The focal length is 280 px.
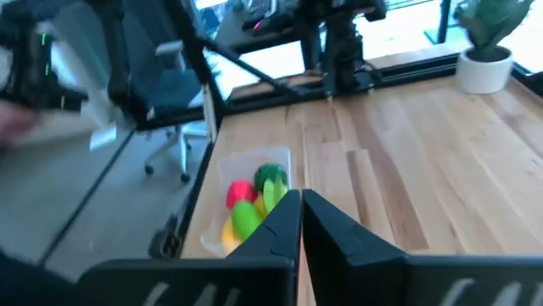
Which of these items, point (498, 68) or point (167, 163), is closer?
point (498, 68)

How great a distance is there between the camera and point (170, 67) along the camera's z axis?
229.9 cm

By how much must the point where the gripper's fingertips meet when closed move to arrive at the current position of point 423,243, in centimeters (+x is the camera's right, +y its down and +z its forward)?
(21.5, 11.7, 30.5)

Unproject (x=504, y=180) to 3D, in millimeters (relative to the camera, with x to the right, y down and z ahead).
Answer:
(385, 45, 456)

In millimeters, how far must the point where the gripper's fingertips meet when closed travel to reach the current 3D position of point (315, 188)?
438

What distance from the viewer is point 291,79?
0.88m

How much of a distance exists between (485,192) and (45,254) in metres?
2.49

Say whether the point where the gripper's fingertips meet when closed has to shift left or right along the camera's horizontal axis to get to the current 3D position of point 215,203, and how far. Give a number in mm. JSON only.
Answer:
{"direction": "left", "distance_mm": 131}

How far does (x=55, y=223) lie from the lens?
2.11m

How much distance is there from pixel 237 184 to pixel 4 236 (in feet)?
8.78

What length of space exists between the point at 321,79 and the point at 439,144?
0.40 metres

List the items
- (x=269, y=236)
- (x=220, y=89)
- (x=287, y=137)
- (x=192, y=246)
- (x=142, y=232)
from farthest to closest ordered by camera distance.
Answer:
1. (x=142, y=232)
2. (x=220, y=89)
3. (x=287, y=137)
4. (x=192, y=246)
5. (x=269, y=236)

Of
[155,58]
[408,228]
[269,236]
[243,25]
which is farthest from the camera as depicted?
[155,58]

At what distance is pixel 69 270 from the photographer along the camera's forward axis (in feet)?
5.63

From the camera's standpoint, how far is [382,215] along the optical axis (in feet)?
1.52

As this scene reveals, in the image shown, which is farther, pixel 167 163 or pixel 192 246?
pixel 167 163

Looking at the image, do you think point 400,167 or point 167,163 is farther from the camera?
point 167,163

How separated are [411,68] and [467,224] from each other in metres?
0.49

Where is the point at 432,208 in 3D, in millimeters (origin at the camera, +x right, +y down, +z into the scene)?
(260, 90, 451)

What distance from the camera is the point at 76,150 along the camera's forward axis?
2.94 m

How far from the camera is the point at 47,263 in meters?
1.81

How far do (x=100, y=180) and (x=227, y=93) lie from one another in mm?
2116

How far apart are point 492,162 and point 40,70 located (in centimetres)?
87.2

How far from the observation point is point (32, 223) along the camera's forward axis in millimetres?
2181

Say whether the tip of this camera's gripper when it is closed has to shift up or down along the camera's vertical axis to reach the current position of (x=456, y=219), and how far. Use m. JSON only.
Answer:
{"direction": "down", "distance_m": 0.085}

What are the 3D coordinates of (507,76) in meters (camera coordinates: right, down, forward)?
(0.522, -0.174, 0.610)

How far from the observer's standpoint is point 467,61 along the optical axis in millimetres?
613
